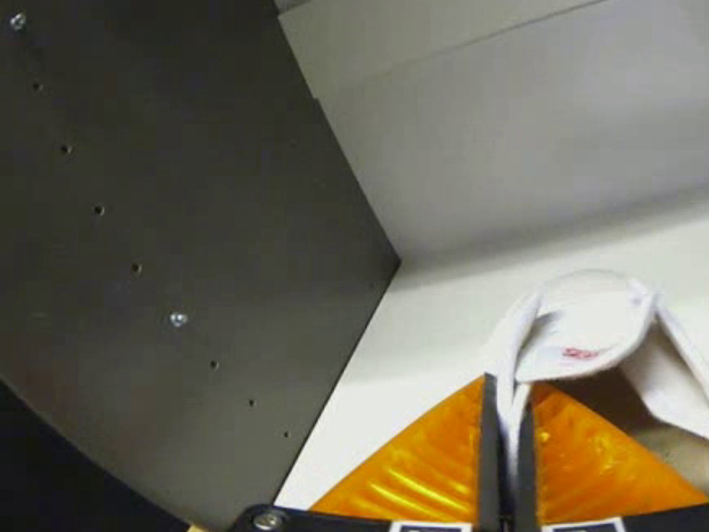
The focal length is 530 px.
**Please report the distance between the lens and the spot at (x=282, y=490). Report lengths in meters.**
0.23m.

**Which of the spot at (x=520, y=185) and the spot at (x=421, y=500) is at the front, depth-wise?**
The spot at (x=421, y=500) is in front.

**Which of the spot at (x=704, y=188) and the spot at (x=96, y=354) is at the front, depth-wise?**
The spot at (x=96, y=354).

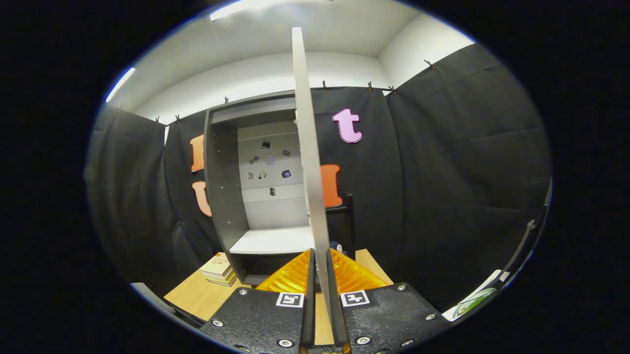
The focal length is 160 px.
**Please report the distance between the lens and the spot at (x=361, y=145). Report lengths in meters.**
0.96m.

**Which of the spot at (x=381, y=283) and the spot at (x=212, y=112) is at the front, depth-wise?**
The spot at (x=381, y=283) is in front.

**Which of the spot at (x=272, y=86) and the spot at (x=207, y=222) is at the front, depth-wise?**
The spot at (x=207, y=222).

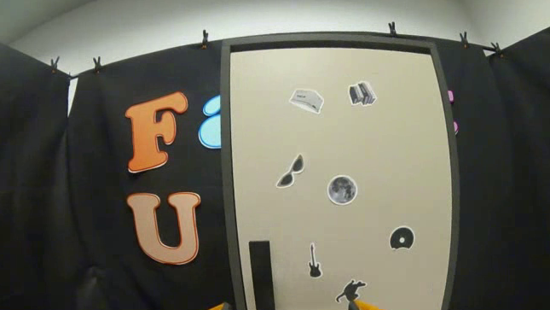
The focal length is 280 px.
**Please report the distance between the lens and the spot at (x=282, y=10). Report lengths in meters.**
1.33m.

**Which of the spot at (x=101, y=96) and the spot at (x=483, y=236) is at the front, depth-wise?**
The spot at (x=483, y=236) is in front.

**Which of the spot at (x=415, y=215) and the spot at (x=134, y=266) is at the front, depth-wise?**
The spot at (x=415, y=215).

